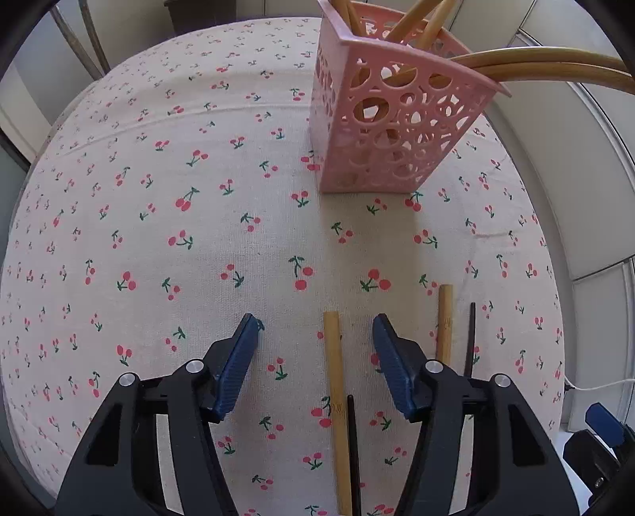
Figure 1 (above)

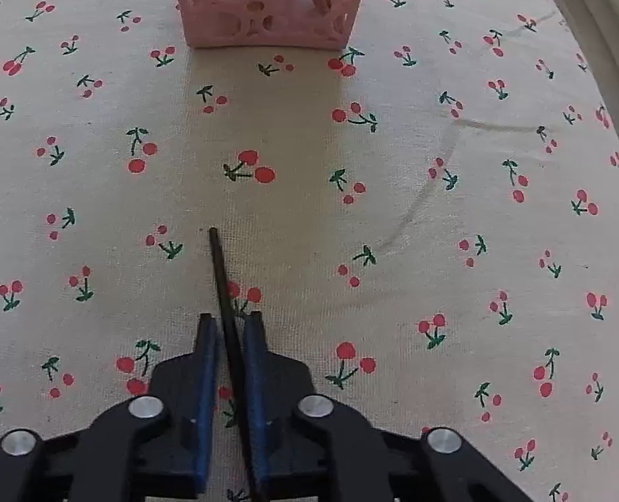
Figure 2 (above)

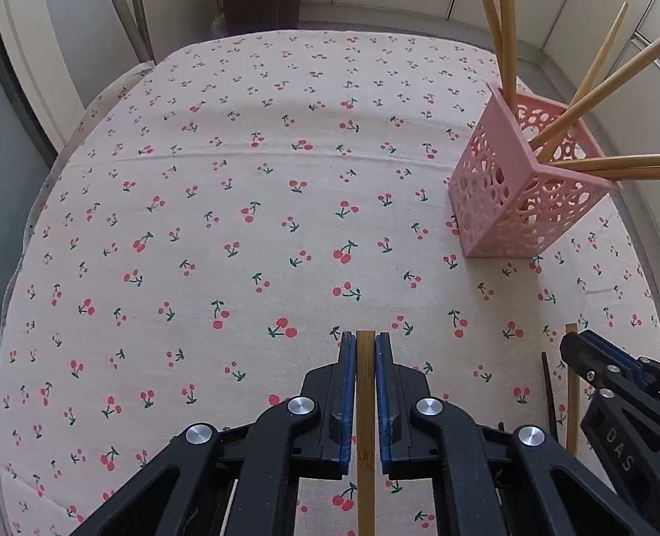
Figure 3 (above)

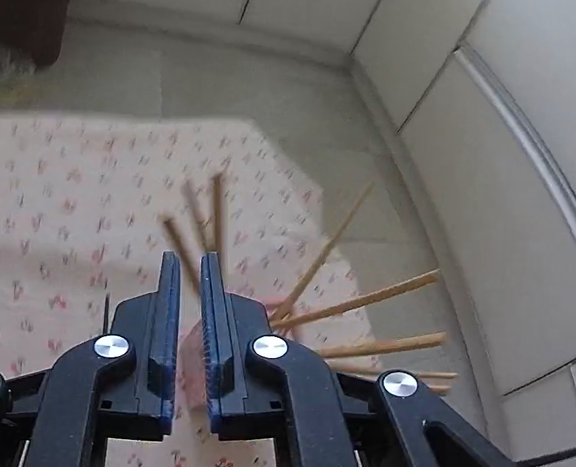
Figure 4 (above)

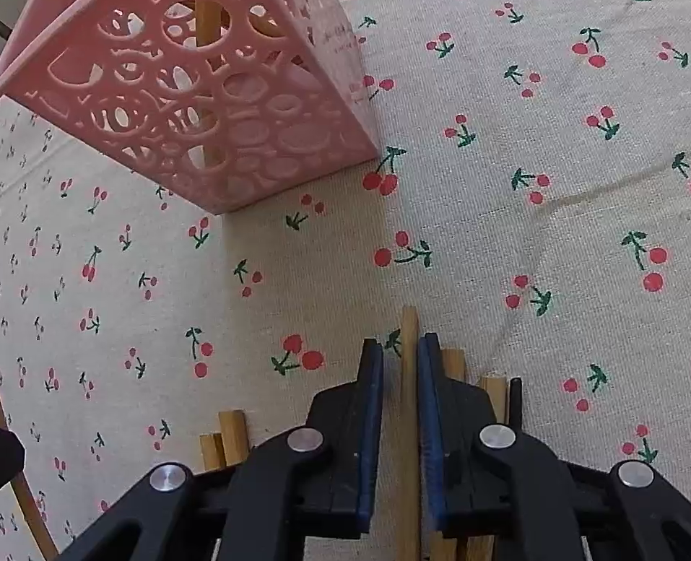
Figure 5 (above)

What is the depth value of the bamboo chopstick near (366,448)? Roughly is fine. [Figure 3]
roughly 11 cm
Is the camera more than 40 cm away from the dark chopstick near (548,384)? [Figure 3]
nope
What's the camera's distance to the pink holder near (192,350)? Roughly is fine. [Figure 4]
roughly 35 cm
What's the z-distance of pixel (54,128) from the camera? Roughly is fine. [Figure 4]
roughly 44 cm
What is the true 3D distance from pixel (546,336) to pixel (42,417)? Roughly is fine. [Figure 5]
roughly 24 cm
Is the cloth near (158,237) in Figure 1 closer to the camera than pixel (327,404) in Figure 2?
nope
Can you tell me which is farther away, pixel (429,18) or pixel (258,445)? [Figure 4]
pixel (429,18)
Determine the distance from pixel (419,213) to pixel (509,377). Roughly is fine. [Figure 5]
roughly 6 cm
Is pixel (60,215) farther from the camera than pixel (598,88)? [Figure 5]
yep
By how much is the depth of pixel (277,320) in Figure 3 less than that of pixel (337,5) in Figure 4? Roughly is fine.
94 cm
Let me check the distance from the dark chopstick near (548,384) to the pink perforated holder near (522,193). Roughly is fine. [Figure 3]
roughly 13 cm
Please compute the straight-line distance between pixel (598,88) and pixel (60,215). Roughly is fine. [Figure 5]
roughly 27 cm
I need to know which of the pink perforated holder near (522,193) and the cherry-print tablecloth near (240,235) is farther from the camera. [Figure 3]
the cherry-print tablecloth
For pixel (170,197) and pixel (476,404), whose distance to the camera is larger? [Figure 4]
pixel (476,404)
